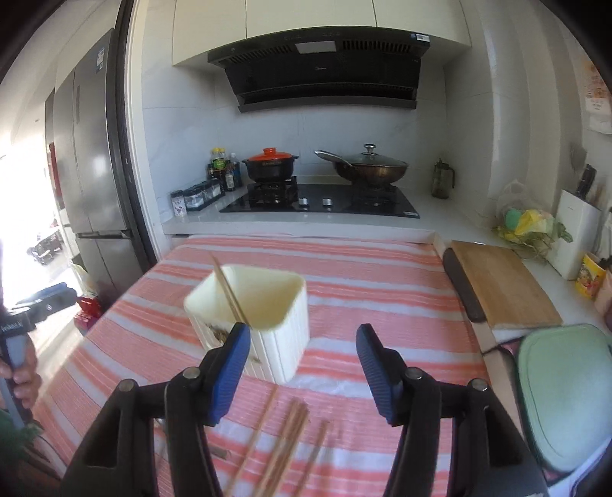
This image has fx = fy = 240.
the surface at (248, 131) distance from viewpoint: 44.7 inches.
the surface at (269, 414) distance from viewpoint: 11.1 inches.
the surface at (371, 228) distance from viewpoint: 27.2 inches.
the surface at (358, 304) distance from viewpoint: 18.3 inches.
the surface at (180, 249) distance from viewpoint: 29.1 inches.
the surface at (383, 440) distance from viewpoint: 9.1 inches.
